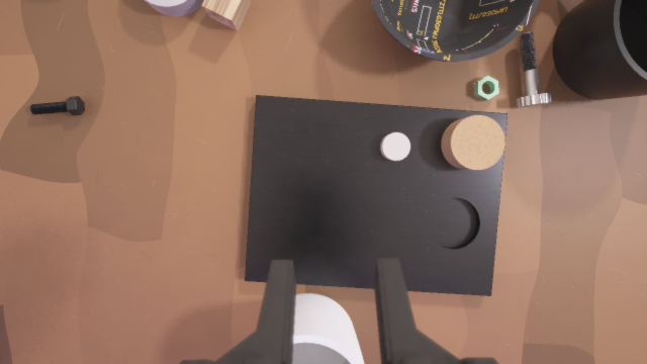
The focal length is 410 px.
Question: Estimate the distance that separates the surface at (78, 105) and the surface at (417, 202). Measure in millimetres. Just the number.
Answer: 268

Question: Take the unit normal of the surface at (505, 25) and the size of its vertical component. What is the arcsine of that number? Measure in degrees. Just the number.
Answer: 21

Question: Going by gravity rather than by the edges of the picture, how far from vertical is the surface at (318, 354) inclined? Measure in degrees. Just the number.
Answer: 90

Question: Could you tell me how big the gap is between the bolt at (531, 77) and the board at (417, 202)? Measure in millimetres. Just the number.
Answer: 9

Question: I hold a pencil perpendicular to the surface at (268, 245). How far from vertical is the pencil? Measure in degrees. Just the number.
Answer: 0

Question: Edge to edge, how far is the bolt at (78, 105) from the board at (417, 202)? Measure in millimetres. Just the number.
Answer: 132

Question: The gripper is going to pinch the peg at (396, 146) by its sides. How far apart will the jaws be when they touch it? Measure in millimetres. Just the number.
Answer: 21

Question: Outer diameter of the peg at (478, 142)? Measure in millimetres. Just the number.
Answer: 39

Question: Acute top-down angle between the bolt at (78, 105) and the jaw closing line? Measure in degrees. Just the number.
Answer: 4

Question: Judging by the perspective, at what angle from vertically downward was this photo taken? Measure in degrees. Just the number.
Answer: 3

